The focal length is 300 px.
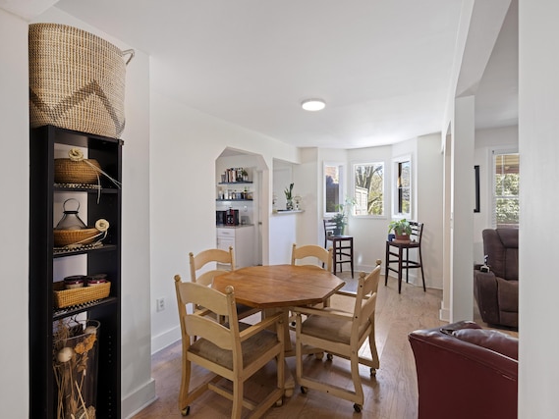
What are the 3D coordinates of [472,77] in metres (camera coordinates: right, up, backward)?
(1.20, 0.82, -1.80)

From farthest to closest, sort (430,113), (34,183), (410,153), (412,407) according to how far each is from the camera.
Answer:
(410,153)
(430,113)
(412,407)
(34,183)

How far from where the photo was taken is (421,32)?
5.68 ft

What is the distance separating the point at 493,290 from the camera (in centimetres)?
293

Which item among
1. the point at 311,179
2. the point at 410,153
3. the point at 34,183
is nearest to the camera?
the point at 34,183

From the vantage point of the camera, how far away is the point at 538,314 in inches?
18.9

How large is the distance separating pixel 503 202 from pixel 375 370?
3286mm

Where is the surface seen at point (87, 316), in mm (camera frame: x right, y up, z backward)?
(-1051, -589, -1660)

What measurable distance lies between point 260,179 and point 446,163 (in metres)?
3.33

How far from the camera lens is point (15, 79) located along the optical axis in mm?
1198

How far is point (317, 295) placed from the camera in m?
1.91

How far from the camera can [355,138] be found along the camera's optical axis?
475cm

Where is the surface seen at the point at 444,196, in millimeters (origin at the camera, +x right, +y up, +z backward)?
(1854, 144, -3265)

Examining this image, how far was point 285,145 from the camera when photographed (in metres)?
5.19

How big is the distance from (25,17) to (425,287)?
493 centimetres

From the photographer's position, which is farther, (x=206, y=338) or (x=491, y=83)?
(x=491, y=83)

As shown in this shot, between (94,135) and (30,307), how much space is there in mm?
808

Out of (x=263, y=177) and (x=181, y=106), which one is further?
(x=263, y=177)

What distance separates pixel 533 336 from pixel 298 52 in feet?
6.52

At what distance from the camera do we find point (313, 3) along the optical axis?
1495 mm

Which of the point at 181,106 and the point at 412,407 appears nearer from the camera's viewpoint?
the point at 412,407

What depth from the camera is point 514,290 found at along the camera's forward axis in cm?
281

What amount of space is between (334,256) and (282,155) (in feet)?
6.48
